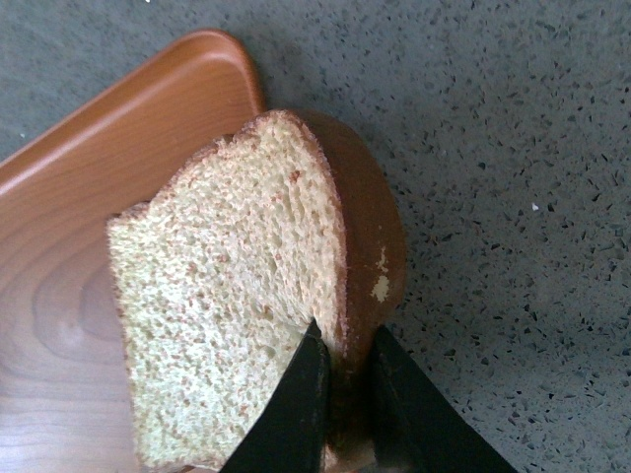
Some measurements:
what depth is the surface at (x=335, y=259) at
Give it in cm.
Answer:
approximately 8.5 centimeters
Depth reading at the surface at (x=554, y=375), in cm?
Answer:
approximately 12.3 centimeters
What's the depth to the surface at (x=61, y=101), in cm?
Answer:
approximately 23.7 centimeters
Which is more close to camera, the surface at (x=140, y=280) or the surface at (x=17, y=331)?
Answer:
the surface at (x=140, y=280)
